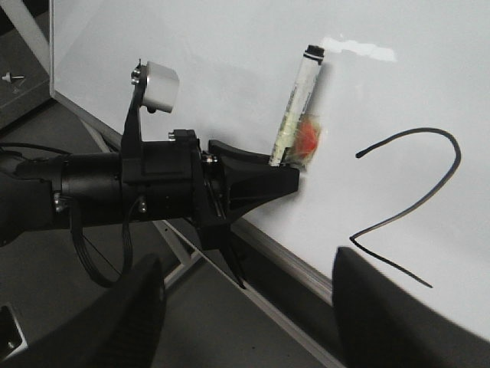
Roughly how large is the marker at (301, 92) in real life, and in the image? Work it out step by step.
Physical size ≈ 9.6 cm
Opposite edges: (278, 165), (316, 46)
Size in the image = √((316 - 278)² + (165 - 46)²) = 125 px
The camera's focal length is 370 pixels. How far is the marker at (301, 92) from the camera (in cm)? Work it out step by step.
Depth = focal length × physical size / size in the image = 370 × 9.6 / 125 = 28.4 cm
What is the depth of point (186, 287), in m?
1.46
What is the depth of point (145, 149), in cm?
27.8
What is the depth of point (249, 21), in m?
0.35
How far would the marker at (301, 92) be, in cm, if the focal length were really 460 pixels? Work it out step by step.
Depth = focal length × physical size / size in the image = 460 × 9.6 / 125 = 35.3 cm
